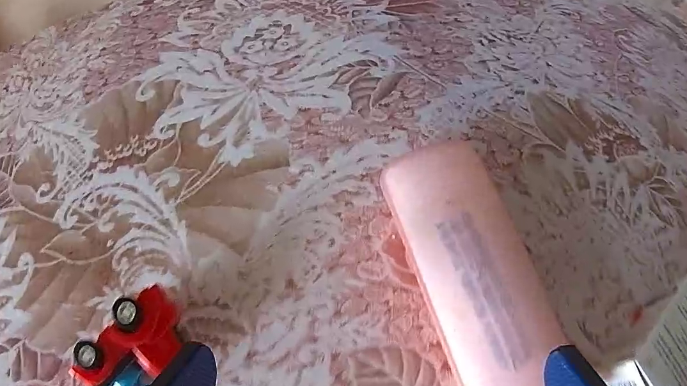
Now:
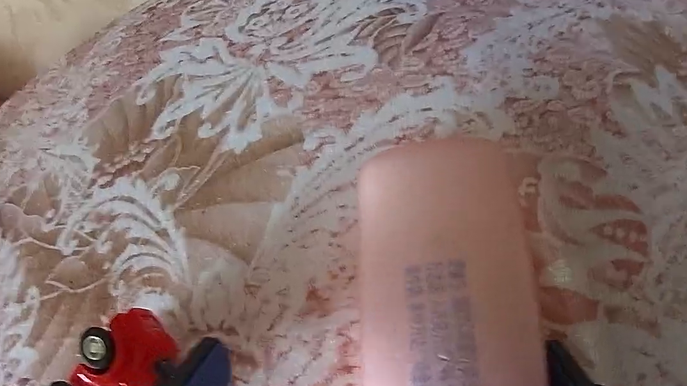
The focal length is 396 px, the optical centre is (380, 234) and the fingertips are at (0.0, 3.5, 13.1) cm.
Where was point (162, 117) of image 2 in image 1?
[162, 118]
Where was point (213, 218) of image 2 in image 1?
[212, 216]
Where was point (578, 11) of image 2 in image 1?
[515, 85]
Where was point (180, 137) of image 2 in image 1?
[181, 140]
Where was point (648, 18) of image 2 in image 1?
[574, 96]
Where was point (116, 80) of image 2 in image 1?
[113, 69]
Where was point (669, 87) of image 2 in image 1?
[574, 159]
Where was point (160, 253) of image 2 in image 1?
[162, 239]
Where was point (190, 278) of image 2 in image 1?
[191, 262]
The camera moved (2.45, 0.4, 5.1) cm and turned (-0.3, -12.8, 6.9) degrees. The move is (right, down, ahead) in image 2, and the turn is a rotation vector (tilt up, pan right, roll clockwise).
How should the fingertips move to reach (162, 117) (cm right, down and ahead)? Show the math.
In image 1: (162, 118)
Lens distortion: large, but it has little effect on this depth
Corrected for the turn = (162, 118) rotated by (0.3, 12.8, -6.9) degrees = (255, 146)
Disparity in x = 255 − 162 = 93 px
Pixels from centre = 255 − 380 = -125 px
Depth = (focal length × move right − pixels from centre × move ahead) / disparity = (396 × 2.45 − (-125) × 5.1) / 93 = (970.2 − (-637.5)) / 93 = 1607.7 / 93 = 17.3 cm
Right of the camera ≈ -11.1 cm
Down from the camera ≈ -6.0 cm
Offset = (right, down, depth) − fingertips = (-11.1, -6.0, 17.3) − (0.0, 3.5, 13.1) = (-11.1, -9.5, 4.2) cm
Would the fingertips close on that exact spot? no
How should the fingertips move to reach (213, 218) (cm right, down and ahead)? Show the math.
In image 1: (212, 216)
Lens distortion: small
Corrected for the turn = (212, 216) rotated by (0.3, 12.8, -6.9) degrees = (308, 229)
Disparity in x = 308 − 213 = 95 px
Pixels from centre = 308 − 380 = -72 px
Depth = (focal length × move right − pixels from centre × move ahead) / disparity = (396 × 2.45 − (-72) × 5.1) / 95 = (970.2 − (-367.2)) / 95 = 1337.4 / 95 = 14.1 cm
Right of the camera ≈ -6.3 cm
Down from the camera ≈ -0.6 cm
Offset = (right, down, depth) − fingertips = (-6.3, -0.6, 14.1) − (0.0, 3.5, 13.1) = (-6.3, -4.1, 1.0) cm
Would the fingertips close on that exact spot? no
